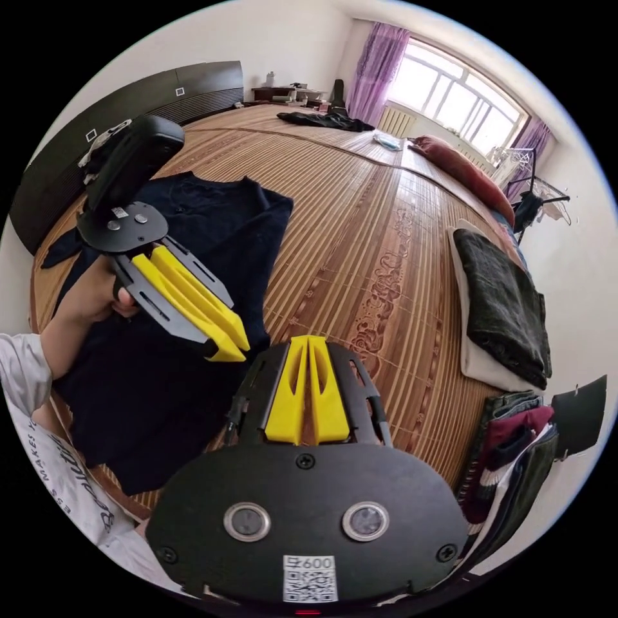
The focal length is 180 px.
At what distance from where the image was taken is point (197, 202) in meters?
0.330

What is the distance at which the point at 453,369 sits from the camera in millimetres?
234

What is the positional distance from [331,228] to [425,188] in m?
0.433

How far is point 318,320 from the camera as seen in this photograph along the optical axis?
25.2 cm

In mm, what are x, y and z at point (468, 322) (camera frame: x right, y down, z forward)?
(267, 9, 235)

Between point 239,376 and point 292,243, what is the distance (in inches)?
9.49

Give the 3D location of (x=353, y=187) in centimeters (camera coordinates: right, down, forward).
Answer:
(12.1, -35.1, 41.3)

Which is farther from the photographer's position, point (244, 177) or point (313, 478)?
point (244, 177)

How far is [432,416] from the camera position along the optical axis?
20.2 cm

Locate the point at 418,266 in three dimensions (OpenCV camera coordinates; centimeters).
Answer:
(20.5, -9.3, 29.6)

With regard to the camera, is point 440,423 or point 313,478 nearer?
point 313,478

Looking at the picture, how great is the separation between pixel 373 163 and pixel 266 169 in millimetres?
400

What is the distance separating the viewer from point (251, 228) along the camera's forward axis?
30.8cm

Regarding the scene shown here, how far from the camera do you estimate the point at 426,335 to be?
0.811 ft

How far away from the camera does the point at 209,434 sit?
0.191 metres

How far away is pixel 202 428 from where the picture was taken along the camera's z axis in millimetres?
193

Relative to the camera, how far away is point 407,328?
0.810ft

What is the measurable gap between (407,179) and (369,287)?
512mm

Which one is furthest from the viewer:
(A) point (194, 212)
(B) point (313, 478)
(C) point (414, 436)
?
(A) point (194, 212)

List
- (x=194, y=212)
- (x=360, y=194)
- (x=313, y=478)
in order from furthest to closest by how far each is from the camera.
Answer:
(x=360, y=194) → (x=194, y=212) → (x=313, y=478)

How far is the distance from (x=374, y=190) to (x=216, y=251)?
0.431 metres

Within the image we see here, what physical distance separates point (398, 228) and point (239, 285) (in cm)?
33.3
